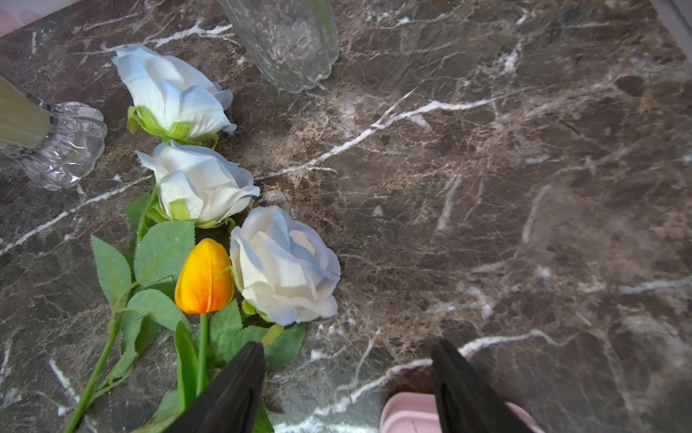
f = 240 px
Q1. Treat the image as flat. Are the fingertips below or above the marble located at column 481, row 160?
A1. Below.

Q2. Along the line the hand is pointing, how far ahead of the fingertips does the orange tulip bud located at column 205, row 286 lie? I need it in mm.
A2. 54 millimeters.

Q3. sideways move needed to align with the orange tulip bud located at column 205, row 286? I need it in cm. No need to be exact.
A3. Left by 9 centimeters.

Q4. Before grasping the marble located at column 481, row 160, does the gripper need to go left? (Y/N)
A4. N.

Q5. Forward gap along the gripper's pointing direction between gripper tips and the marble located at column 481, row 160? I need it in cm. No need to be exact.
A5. 12 centimeters.

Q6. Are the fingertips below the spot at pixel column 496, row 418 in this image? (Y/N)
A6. N.

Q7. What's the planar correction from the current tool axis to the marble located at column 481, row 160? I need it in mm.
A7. Right by 101 millimeters, then up by 43 millimeters.

